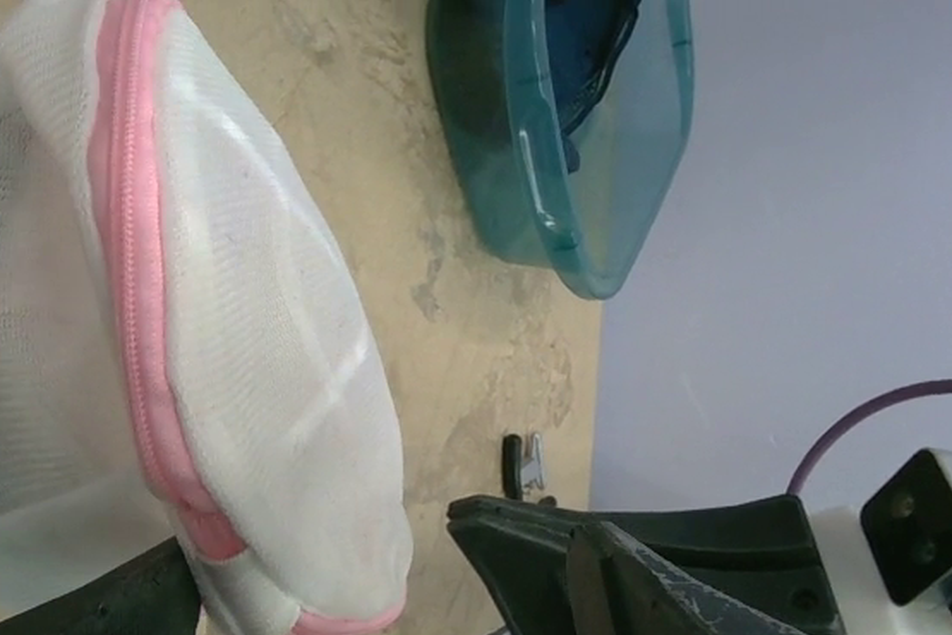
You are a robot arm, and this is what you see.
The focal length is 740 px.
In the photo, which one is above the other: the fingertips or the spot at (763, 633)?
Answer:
The fingertips
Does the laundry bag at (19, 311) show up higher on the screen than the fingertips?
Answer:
Yes
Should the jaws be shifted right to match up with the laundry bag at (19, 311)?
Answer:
No
